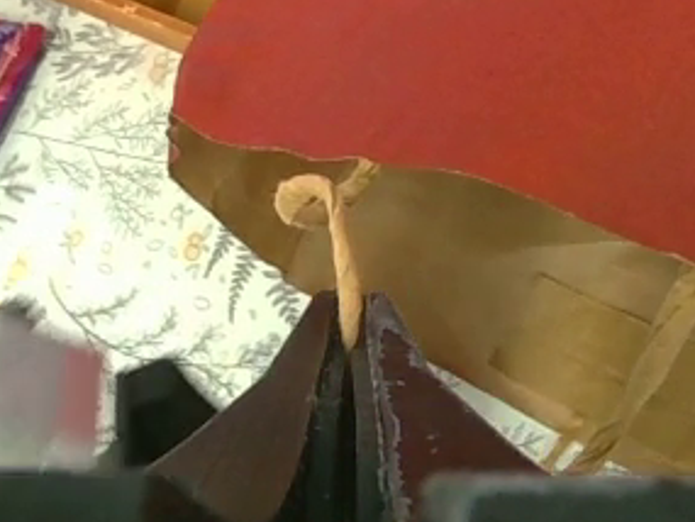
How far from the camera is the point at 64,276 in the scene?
1.626 ft

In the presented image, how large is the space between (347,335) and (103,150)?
0.413 metres

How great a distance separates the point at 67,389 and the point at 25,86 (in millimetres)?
424

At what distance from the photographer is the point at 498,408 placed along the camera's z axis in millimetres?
368

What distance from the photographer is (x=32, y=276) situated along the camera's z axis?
50.7 cm

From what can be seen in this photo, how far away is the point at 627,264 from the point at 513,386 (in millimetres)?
63

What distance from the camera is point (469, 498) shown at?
0.035 m

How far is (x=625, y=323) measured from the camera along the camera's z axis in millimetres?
349

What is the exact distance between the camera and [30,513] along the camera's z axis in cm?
3.5

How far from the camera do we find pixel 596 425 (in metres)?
0.345

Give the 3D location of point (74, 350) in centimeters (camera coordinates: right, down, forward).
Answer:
(-5.1, 1.7, 18.2)

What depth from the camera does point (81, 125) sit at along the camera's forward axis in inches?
20.52

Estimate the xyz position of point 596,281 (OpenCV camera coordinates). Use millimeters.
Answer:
(94, 7, 360)

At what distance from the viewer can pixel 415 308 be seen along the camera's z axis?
14.95 inches

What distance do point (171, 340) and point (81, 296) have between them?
2.58 inches

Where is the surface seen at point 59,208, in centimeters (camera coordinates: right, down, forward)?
(-15.4, -2.9, 51.1)

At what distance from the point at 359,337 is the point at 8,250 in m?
0.442
